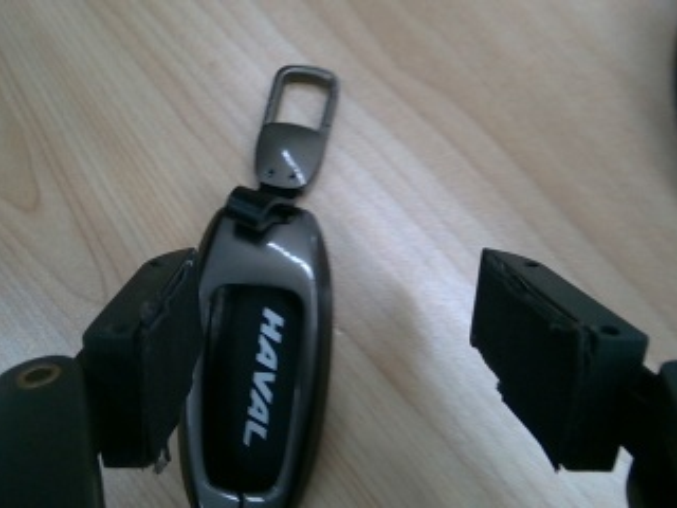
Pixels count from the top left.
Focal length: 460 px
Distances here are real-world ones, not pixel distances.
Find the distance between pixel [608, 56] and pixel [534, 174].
Straight-line distance, pixel [608, 56] to pixel [534, 174]: 48 millimeters.
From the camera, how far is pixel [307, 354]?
Along the camera's viewing axis, pixel [307, 354] is 123 millimeters out.
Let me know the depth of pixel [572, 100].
The camera sees pixel [572, 100] at a depth of 155 millimeters.
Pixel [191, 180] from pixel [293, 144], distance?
A string stretched from pixel [191, 180] to pixel [293, 144] would measure 35 millimeters.
